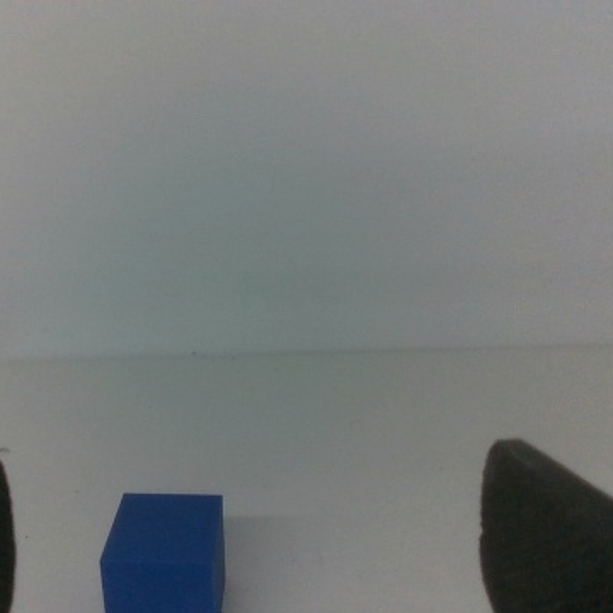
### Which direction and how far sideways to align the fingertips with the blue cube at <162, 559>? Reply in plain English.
Looks like 1.1 in left.

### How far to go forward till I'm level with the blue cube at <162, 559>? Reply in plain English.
I'd say 6.7 in.

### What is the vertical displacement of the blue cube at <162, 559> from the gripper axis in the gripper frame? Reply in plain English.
Just 5.8 in down.

